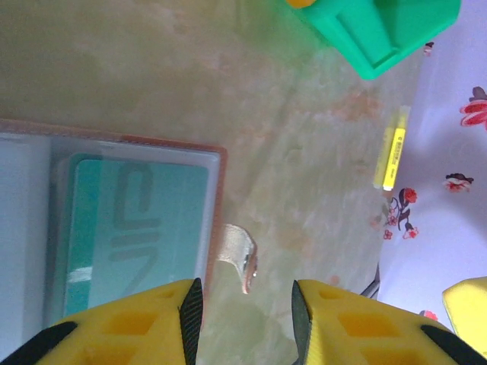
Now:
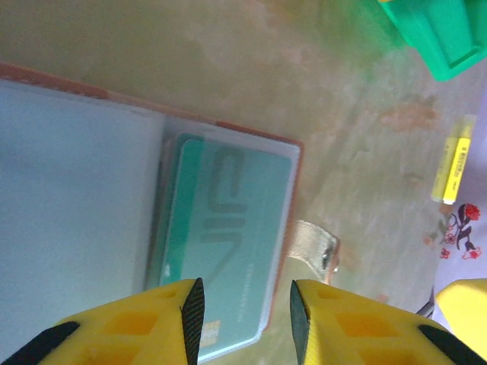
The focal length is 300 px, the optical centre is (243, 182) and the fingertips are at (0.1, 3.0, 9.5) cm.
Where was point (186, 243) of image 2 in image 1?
[92, 264]
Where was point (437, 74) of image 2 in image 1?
[363, 74]
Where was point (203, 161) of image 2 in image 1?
[104, 180]
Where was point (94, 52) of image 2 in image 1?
out of view
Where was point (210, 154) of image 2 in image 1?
[112, 172]
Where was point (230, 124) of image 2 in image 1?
[139, 137]
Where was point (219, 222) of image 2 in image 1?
[129, 239]
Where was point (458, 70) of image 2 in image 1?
[382, 69]
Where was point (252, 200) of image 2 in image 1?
[166, 213]
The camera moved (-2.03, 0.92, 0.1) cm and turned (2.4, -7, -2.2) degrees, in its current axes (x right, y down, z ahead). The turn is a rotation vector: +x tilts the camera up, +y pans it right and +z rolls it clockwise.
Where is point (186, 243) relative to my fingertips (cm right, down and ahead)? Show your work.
Match in image 1: (92, 264)
Lens distortion: small
With the camera's turn undone = (92, 264) rotated by (-2.4, 7, 2.2) degrees = (131, 268)
Shift in x = 131 − 186 = -55 px
Pixels from centre = 131 − 243 = -112 px
Depth = (focal length × move right − pixels from centre × move ahead) ÷ shift = (300 × (-2.03) − (-112) × 0.1) ÷ (-55) = (-609 − (-11.2)) ÷ (-55) = -597.8 ÷ (-55) = 10.9 cm
Right of the camera = (x − centre x) × depth ÷ focal length = (186 − 243) × 10.9 ÷ 300 = -2.1 cm
Down from the camera = (y − centre y) × depth ÷ focal length = (243 − 182) × 10.9 ÷ 300 = 2.2 cm
From the fingertips = (right, down, depth) − fingertips = (-2.1, 2.2, 10.9) − (0.1, 3.0, 9.5) = (-2.2, -0.8, 1.4) cm
Would the fingertips close on that exact spot? no
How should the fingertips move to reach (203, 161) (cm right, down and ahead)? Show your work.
Match in image 1: (104, 180)
Lens distortion: small
With the camera's turn undone = (104, 180) rotated by (-2.4, 7, 2.2) degrees = (146, 188)
Shift in x = 146 − 203 = -57 px
Pixels from centre = 146 − 243 = -97 px
Depth = (focal length × move right − pixels from centre × move ahead) ÷ shift = (300 × (-2.03) − (-97) × 0.1) ÷ (-57) = (-609 − (-9.7)) ÷ (-57) = -599.3 ÷ (-57) = 10.5 cm
Right of the camera = (x − centre x) × depth ÷ focal length = (203 − 243) × 10.5 ÷ 300 = -1.4 cm
Down from the camera = (y − centre y) × depth ÷ focal length = (161 − 182) × 10.5 ÷ 300 = -0.7 cm
From the fingertips = (right, down, depth) − fingertips = (-1.4, -0.7, 10.5) − (0.1, 3.0, 9.5) = (-1.5, -3.7, 1.0) cm
Would the fingertips close on that exact spot? no
